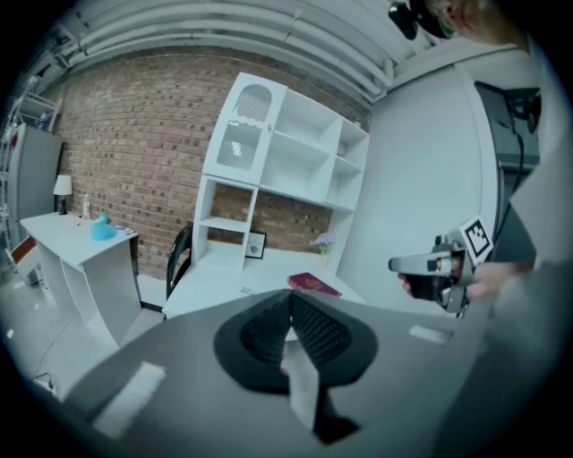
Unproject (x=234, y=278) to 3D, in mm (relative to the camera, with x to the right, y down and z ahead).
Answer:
(-291, 286, 661)

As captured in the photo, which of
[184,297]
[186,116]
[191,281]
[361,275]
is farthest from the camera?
[361,275]

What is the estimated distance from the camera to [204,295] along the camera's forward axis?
1.553 ft

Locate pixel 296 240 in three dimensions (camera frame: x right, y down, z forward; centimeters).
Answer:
(6.8, 13.4, 118.1)

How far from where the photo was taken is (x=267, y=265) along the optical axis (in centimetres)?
92.5

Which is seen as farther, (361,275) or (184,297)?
(361,275)

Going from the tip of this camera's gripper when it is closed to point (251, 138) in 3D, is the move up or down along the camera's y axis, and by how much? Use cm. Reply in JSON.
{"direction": "up", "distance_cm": 50.8}

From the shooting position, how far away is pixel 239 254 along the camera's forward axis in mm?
939

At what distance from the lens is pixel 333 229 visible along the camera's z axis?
44.51 inches

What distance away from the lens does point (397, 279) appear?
79.8cm

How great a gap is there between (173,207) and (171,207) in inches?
0.64

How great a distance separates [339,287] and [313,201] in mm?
593

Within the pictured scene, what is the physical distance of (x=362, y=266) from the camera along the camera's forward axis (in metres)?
1.117

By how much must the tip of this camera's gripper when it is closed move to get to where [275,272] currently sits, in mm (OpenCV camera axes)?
(-98, 258, 743)

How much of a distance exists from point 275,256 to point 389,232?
3.075 feet

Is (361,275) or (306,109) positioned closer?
(306,109)

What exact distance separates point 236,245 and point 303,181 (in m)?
0.703

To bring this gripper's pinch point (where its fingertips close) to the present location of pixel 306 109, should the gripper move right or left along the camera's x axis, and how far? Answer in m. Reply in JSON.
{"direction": "right", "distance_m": 0.114}

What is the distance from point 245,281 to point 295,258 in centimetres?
52.9

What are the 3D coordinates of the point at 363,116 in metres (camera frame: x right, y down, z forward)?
(0.832, -1.222, 1.168)

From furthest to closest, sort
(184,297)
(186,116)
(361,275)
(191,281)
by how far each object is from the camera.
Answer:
(361,275) > (186,116) > (191,281) > (184,297)

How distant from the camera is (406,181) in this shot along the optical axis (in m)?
0.844

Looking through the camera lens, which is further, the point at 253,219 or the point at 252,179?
the point at 253,219

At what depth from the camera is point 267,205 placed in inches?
40.81

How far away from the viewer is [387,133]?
3.295 ft

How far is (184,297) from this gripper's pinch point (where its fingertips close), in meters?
0.572

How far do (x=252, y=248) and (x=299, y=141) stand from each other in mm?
782
